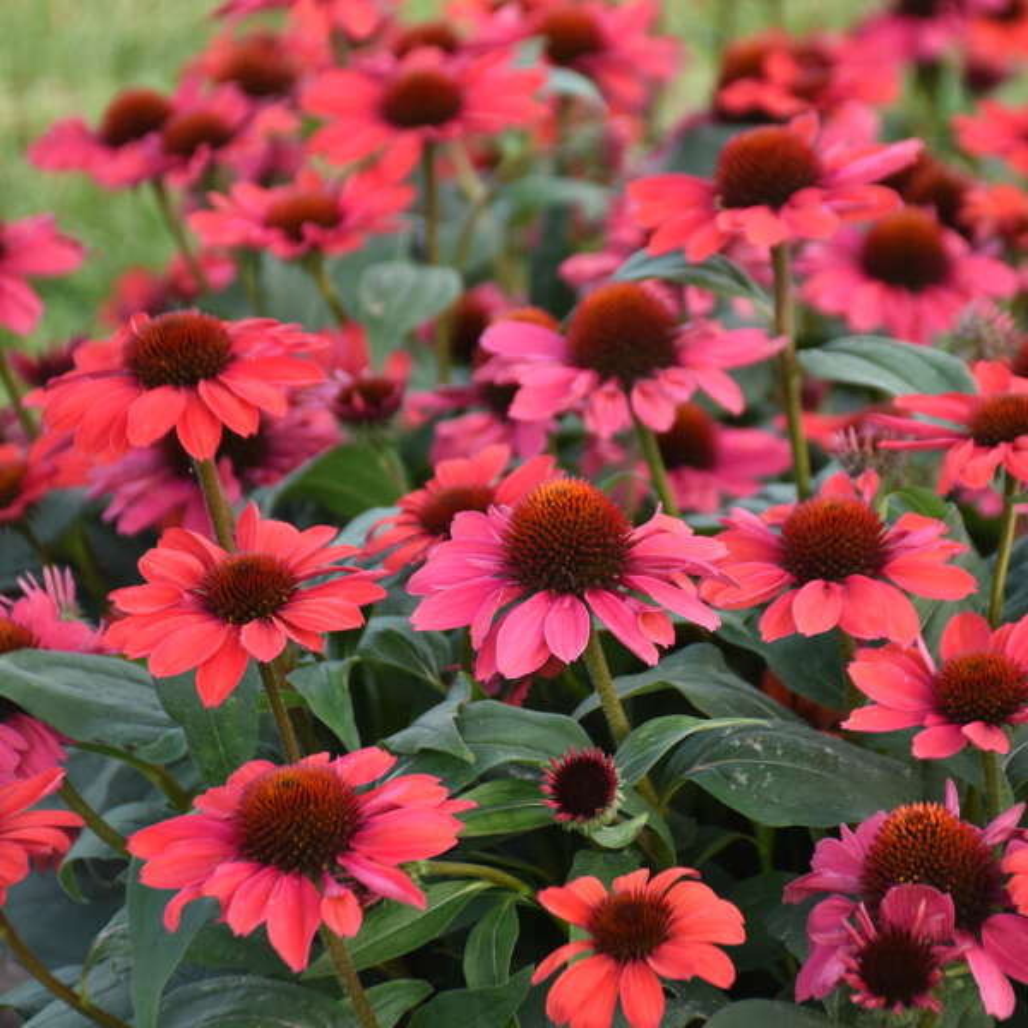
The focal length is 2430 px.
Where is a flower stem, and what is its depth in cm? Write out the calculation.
Pixel: (788, 367)
Edge pixels: (778, 244), (802, 497)
Apparent span = sqrt((802 - 778)^2 + (497 - 244)^2) = 254 px
True span ≈ 8.2 cm
Distance from the camera = focal length * true span / apparent span = 2430 * 8.2 / 254 = 78.4 cm
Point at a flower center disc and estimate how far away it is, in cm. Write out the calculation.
Pixel: (932, 860)
Edge pixels: (874, 836), (1001, 888)
Apparent span = sqrt((1001 - 874)^2 + (888 - 836)^2) = 137 px
True span ≈ 3.3 cm
Distance from the camera = focal length * true span / apparent span = 2430 * 3.3 / 137 = 58.5 cm
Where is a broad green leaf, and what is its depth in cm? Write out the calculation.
Pixel: (888, 365)
Edge pixels: (799, 355), (970, 376)
Apparent span = sqrt((970 - 799)^2 + (376 - 355)^2) = 172 px
True span ≈ 5.5 cm
Distance from the camera = focal length * true span / apparent span = 2430 * 5.5 / 172 = 77.7 cm
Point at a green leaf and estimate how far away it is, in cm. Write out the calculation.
Pixel: (790, 773)
Edge pixels: (629, 739), (917, 790)
Apparent span = sqrt((917 - 629)^2 + (790 - 739)^2) = 292 px
True span ≈ 7.9 cm
Distance from the camera = focal length * true span / apparent span = 2430 * 7.9 / 292 = 65.7 cm
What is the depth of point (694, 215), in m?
0.781
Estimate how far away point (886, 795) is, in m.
0.656
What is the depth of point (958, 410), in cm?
69.3
